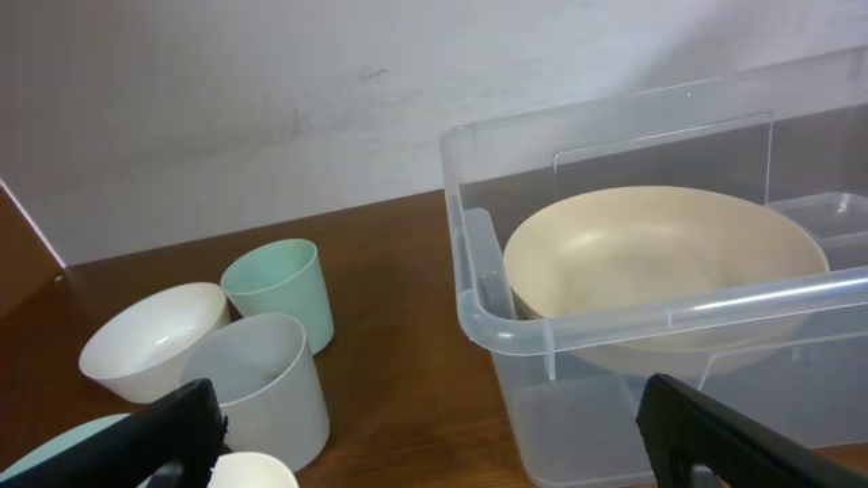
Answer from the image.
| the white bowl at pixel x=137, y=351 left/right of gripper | left |
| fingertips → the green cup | 31.4 cm |
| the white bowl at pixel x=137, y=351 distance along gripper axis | 24.2 cm |
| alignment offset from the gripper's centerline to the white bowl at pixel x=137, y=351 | left by 27.2 cm and down by 19.0 cm |
